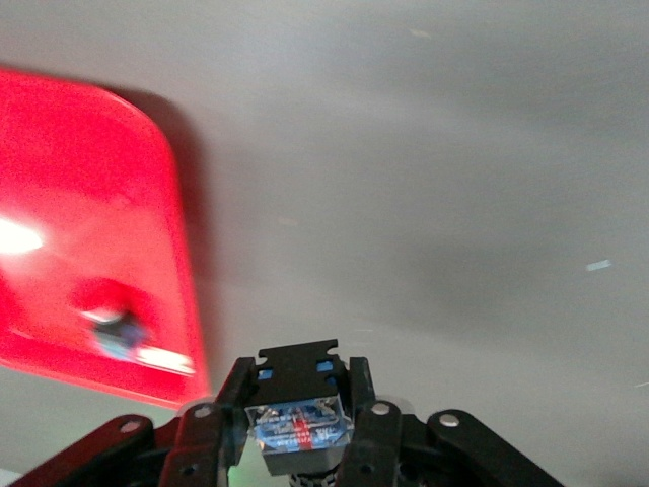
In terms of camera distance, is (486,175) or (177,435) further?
(486,175)

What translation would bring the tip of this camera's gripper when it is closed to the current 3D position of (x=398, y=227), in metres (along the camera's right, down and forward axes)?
(0.058, -0.076, 0.100)

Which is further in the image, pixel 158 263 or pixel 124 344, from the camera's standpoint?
pixel 124 344

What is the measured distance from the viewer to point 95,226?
1.040ft

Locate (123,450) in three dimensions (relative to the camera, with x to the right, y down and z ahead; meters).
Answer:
(-0.052, 0.052, 0.100)

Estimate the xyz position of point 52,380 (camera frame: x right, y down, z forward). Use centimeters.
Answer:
(-35.4, 17.1, 50.1)

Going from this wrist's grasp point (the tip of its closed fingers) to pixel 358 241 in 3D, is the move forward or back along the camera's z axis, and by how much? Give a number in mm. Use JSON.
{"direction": "forward", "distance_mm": 114}

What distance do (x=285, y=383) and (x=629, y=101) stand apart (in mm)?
213

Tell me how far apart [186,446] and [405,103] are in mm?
192

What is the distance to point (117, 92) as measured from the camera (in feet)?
0.799

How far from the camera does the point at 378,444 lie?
0.305ft

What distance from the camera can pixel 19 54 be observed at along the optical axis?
9.46 inches

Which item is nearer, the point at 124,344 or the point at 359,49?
the point at 359,49

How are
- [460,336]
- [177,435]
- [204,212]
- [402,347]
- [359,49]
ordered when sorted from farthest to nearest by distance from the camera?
[402,347] > [460,336] > [204,212] > [359,49] > [177,435]

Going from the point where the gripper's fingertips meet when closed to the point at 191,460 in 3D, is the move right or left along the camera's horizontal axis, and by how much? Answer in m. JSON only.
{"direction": "left", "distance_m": 0.021}

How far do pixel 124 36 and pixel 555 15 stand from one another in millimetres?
226

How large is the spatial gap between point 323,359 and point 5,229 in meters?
0.344

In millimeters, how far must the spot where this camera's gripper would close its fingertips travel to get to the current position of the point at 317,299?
157

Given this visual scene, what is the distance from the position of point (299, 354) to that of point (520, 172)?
0.166 metres

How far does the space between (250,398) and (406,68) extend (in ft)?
0.577

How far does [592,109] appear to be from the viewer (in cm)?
20.0

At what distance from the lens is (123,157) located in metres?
0.271

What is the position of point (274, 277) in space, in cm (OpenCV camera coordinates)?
(-4.3, 2.4, 31.5)

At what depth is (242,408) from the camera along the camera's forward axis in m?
0.134

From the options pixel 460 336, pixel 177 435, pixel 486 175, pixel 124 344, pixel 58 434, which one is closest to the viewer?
pixel 177 435

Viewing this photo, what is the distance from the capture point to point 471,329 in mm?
308

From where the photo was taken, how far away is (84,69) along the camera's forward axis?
0.238 metres
